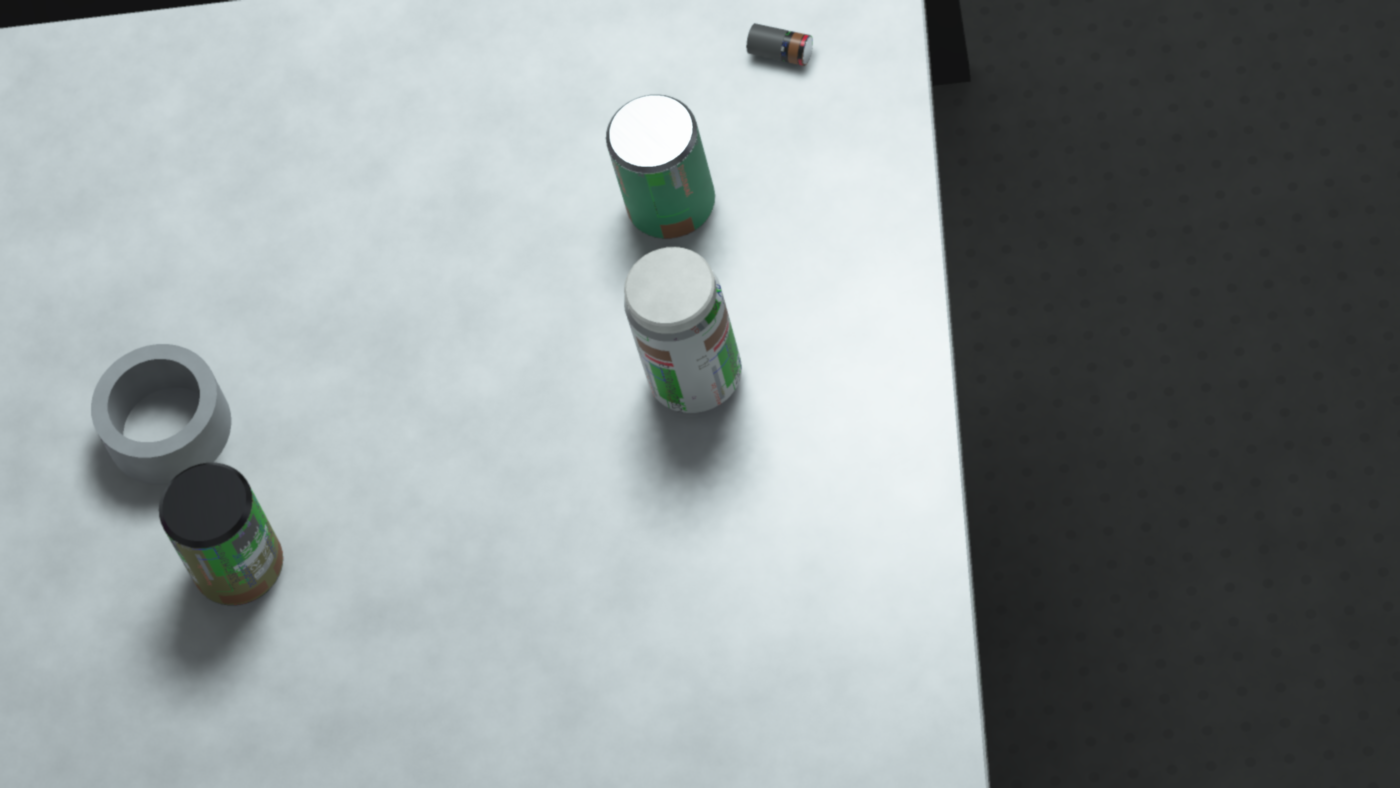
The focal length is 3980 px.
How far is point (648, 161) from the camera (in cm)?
314.9
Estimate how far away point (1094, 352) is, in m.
3.90
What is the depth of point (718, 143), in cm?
327.9
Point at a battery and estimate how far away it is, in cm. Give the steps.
Pixel: (779, 44)
Opposite edges: (747, 37), (811, 51)
Apparent size = √((811 - 747)² + (51 - 37)²) = 66 px
Real size ≈ 5.5 cm
Distance from the camera = focal length · real size / apparent size = 3980 · 5.5 / 66 = 331.7 cm
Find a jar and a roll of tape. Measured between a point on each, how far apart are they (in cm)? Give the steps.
Jar: at (682, 330), depth ≈ 304.7 cm
Roll of tape: at (145, 380), depth ≈ 322.4 cm
Offset across the image ≈ 43.7 cm
Depth offset = 322.4 - 304.7 = 17.7 cm
Distance = √(offset across the image² + depth offset²) = √(43.7² + 17.7²) = 47.1 cm
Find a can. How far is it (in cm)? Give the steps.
Pixel: (221, 533)
Opposite edges: (179, 556), (263, 512)
Apparent size = √((263 - 179)² + (556 - 512)²) = 95 px
Real size ≈ 7.3 cm
Distance from the camera = focal length · real size / apparent size = 3980 · 7.3 / 95 = 305.8 cm
